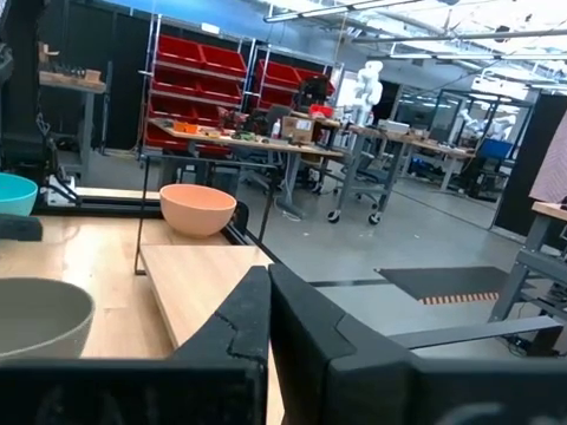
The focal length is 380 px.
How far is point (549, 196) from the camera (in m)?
4.111
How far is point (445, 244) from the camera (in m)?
3.758
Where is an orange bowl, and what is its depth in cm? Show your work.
Pixel: (197, 209)
Edge pixels: (161, 205), (232, 217)
Apparent size = √((232 − 161)² + (217 − 205)²) = 72 px
Actual size ≈ 13.2 cm
Distance from the camera = focal length × actual size ÷ apparent size = 380 × 13.2 ÷ 72 = 69.7 cm
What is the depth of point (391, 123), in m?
3.802
